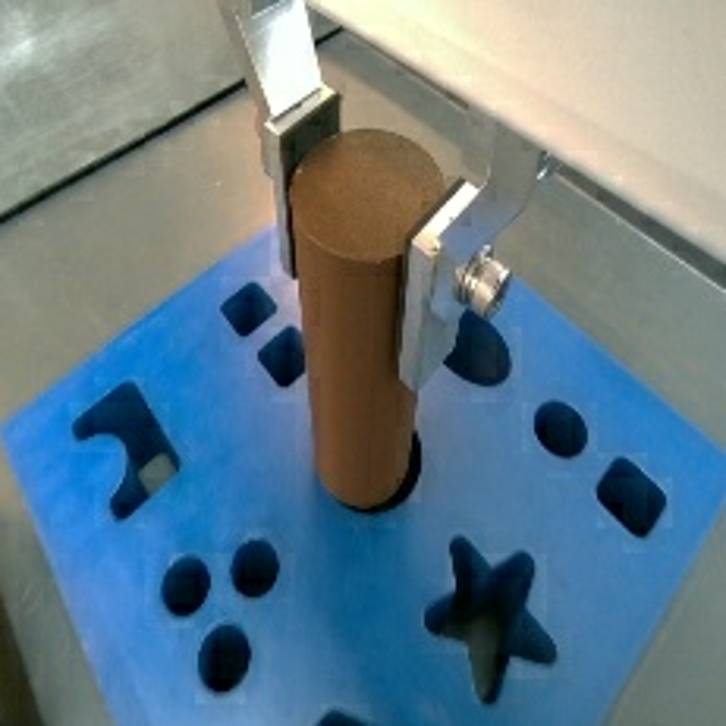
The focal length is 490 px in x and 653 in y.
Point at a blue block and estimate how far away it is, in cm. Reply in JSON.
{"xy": [237, 623], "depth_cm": 17.6}
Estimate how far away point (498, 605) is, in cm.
21.3
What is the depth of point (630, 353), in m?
0.289
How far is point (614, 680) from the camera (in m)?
0.163
